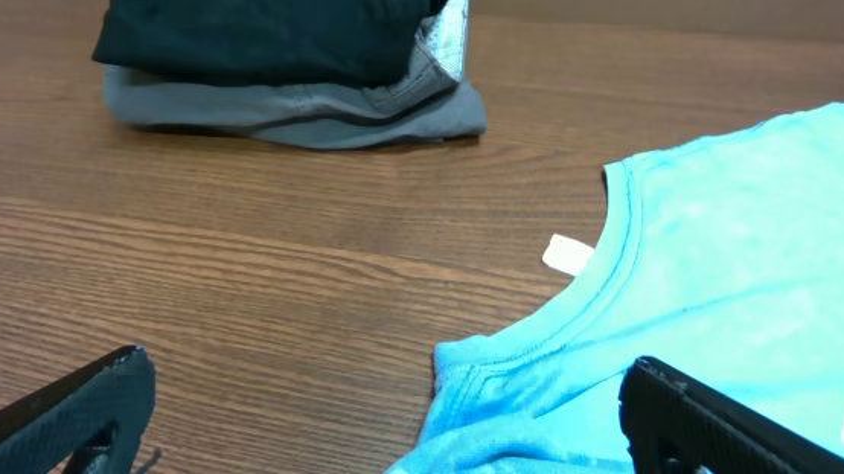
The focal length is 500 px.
[request] The small white tag @ (567, 253) - right of the hand or not? (Y/N)
[reply] Y.
[request] Horizontal and vertical move so the jaws point at the fabric @ (249, 6)?
[reply] Left 9.3 cm and up 4.4 cm.
[request] What is the forward (approach-axis) distance from the jaw tips to the fabric @ (249, 6)?
[reply] 27.5 cm.
[request] How much further along its pointing direction must the tool tip go to reach the level of the small white tag @ (567, 253)?
[reply] 16.9 cm.
